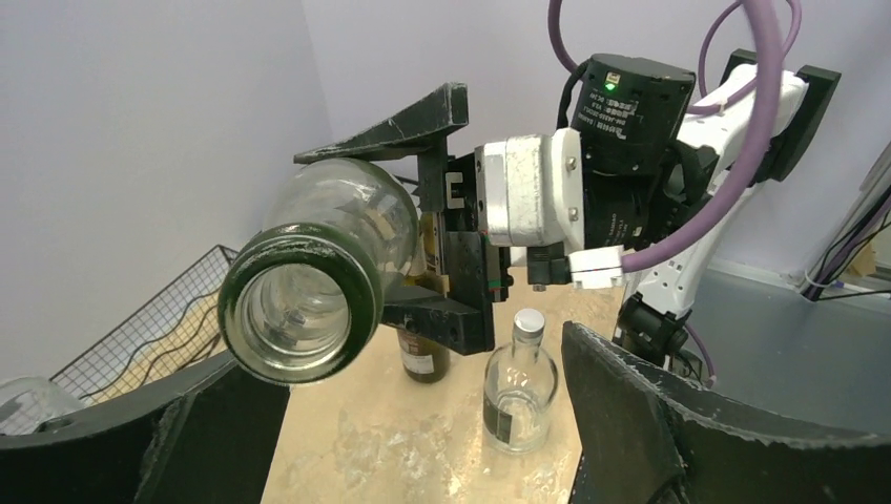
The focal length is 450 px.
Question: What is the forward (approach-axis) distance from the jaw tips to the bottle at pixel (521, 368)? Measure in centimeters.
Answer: 17.1

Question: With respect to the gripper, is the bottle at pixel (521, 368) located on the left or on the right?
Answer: right

